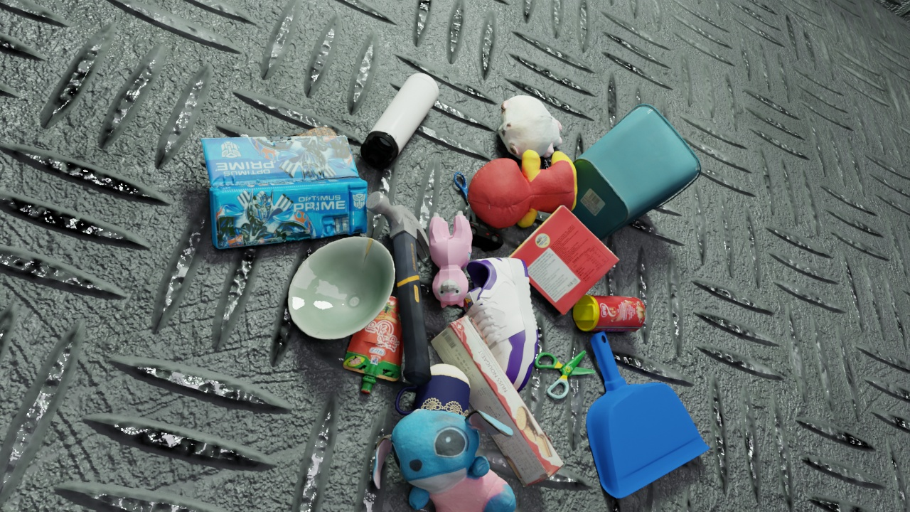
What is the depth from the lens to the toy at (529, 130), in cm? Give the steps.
Edge pixels: (497, 128), (561, 128)
Actual size parallel to the image plane ≈ 13.3 cm
Size in pixels = 561 − 497 = 64 px
Focal length ≈ 650 px
Distance from the camera = focal length × actual size / size in pixels = 650 × 13.3 / 64 = 135.1 cm
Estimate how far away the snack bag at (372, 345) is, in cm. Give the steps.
Edge pixels: (390, 296), (390, 381)
Actual size parallel to the image plane ≈ 13.1 cm
Size in pixels = 381 − 296 = 85 px
Distance from the camera = focal length × actual size / size in pixels = 650 × 13.1 / 85 = 100.2 cm
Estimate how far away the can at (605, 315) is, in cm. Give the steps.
Edge pixels: (572, 313), (646, 314)
Actual size parallel to the image plane ≈ 13.7 cm
Size in pixels = √((646 − 572)² + (314 − 313)²) = 74 px
Distance from the camera = focal length × actual size / size in pixels = 650 × 13.7 / 74 = 120.3 cm
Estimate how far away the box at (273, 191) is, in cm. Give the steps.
Edge pixels: (209, 191), (367, 191)
Actual size parallel to the image plane ≈ 24.6 cm
Size in pixels = 367 − 209 = 158 px
Distance from the camera = focal length × actual size / size in pixels = 650 × 24.6 / 158 = 101.2 cm
